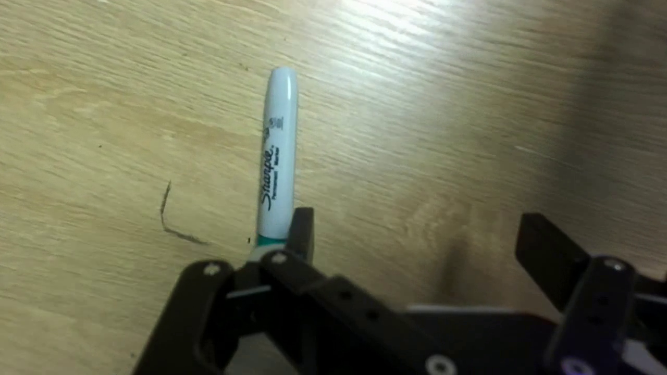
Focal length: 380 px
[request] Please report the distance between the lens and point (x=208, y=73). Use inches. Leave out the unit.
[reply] 8.0
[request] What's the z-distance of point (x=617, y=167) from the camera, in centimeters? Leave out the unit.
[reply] 21.8
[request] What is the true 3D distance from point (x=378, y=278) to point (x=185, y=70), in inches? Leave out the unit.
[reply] 6.2
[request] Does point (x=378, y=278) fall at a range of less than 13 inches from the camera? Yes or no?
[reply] Yes
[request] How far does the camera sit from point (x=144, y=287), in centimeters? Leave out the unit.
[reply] 21.6
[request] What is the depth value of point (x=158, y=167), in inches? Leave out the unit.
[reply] 8.2
